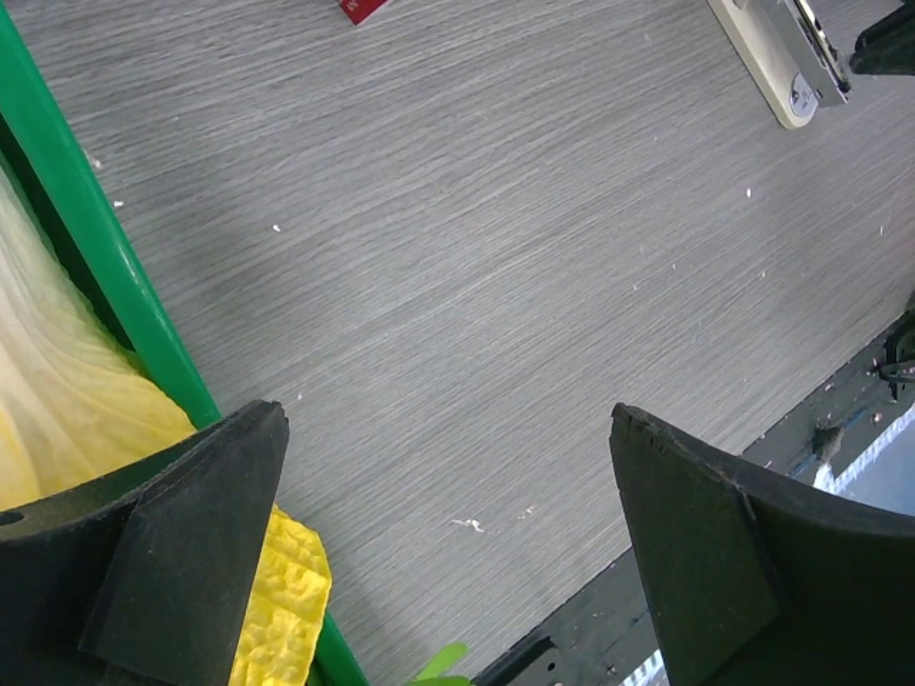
Q: Before grasping the green tray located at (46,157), should you move the gripper right?
[1] No [2] Yes
A: 1
